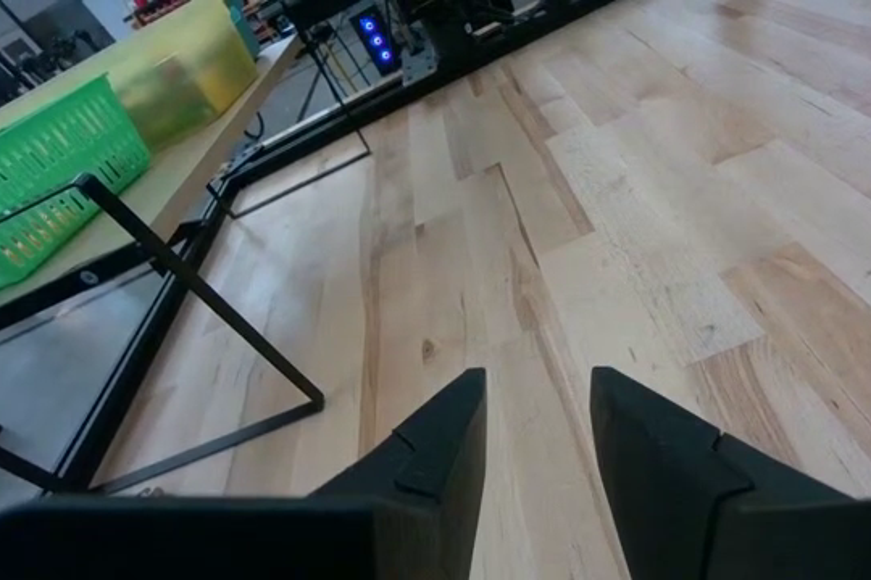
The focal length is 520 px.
The arm brings its fingertips to the green basket at (78, 137) by translating the gripper 23 centimetres left, 4 centimetres up and 18 centimetres forward.
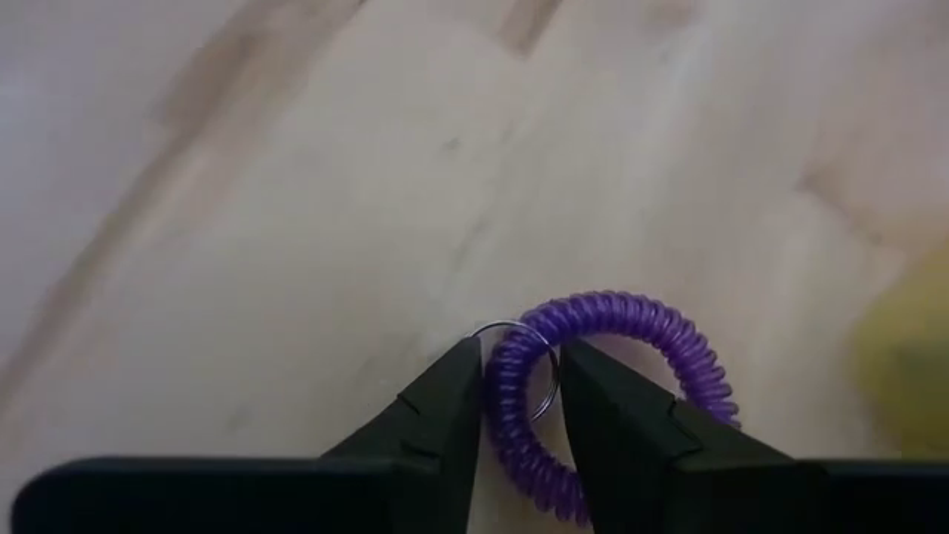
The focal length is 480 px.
The arm brings its fingertips to the purple coil at (608, 312) by translating the gripper 2 centimetres right, 1 centimetre up and 0 centimetres forward.
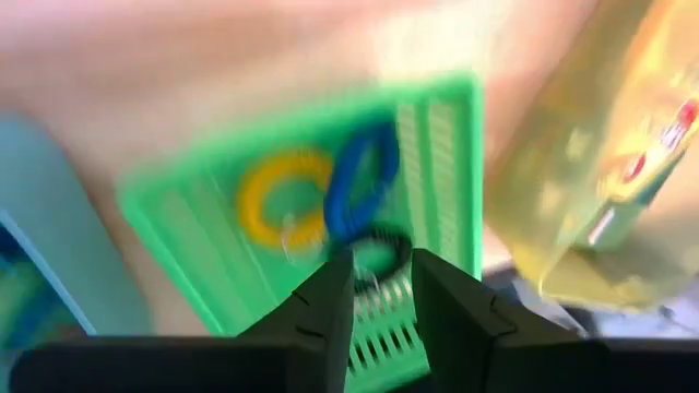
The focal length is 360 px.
The arm brings its fingertips to the green basket at (234, 276) by translating the gripper 7 centimetres left, 4 centimetres down and 5 centimetres forward.
